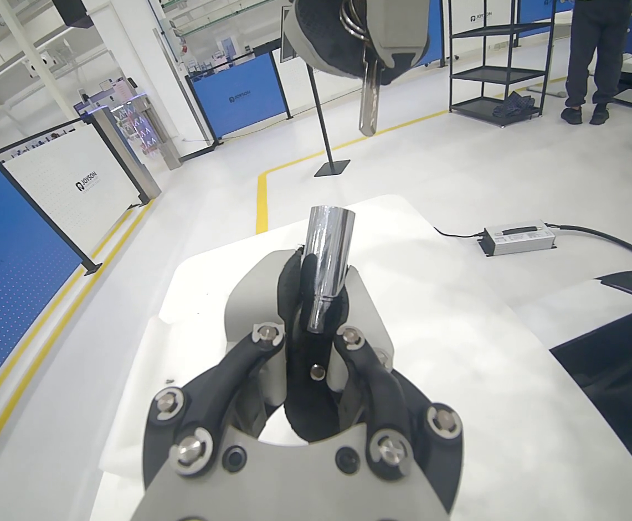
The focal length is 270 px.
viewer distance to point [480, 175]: 1843 mm.
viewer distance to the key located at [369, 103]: 113 mm.
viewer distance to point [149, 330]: 441 mm.
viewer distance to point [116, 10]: 3282 mm.
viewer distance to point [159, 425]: 63 mm.
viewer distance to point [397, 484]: 54 mm.
